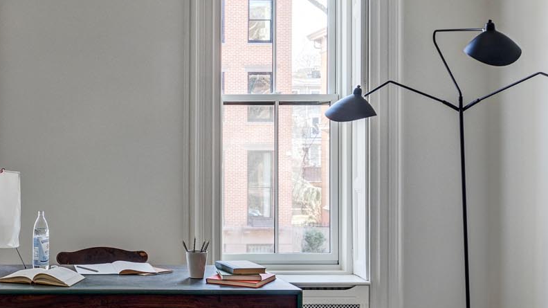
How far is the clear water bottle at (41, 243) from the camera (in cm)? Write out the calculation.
Endpoints: (41, 211), (40, 268)
Physical size ≈ 25.0 cm
Apparent size = sqrt((41 - 40)^2 + (268 - 211)^2) = 57 px
Focal length ≈ 780 px
Depth = focal length * physical size / apparent size = 780 * 25.0 / 57 = 342.1 cm
